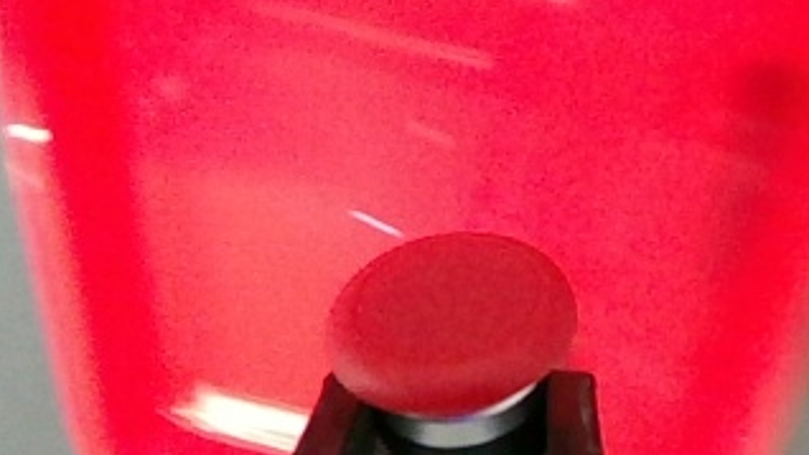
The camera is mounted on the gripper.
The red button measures 0.04 m across.
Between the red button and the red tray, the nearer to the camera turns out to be the red button.
